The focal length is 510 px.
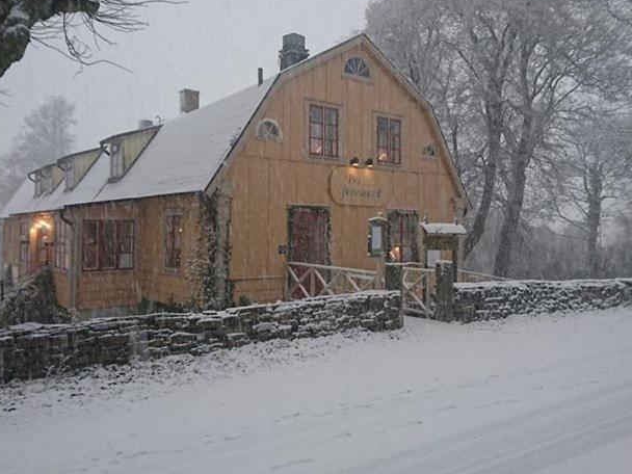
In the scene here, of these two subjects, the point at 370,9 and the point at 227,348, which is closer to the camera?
the point at 227,348

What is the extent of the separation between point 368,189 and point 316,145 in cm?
206

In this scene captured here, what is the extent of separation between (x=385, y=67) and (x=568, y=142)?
9.34 metres

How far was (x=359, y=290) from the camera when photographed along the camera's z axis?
1131 centimetres

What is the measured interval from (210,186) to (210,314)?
4.45m

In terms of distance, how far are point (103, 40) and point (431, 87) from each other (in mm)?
15209

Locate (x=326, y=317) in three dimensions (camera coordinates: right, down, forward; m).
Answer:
(0.20, 1.47, 9.31)

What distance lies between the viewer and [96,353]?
704cm

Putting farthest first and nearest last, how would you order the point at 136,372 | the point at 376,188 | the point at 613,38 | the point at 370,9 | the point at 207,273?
the point at 370,9
the point at 613,38
the point at 376,188
the point at 207,273
the point at 136,372

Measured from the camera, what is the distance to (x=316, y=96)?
13.8 m

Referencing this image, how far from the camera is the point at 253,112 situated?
492 inches

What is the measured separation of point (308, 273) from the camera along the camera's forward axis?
520 inches

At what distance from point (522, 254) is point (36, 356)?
21.3 metres

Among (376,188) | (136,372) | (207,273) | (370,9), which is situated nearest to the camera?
(136,372)

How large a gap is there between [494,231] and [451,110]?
7.19 meters

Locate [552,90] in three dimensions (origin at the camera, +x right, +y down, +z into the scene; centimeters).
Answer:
(913, -564, 1954)

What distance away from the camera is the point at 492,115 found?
19.9 metres

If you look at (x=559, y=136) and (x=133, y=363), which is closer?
(x=133, y=363)

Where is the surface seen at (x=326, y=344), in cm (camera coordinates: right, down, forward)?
(19, 187, 886)

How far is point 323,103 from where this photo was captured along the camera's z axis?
549 inches

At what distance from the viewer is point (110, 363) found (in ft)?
23.4

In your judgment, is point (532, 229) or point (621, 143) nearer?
point (621, 143)

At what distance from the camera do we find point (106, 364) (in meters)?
7.10
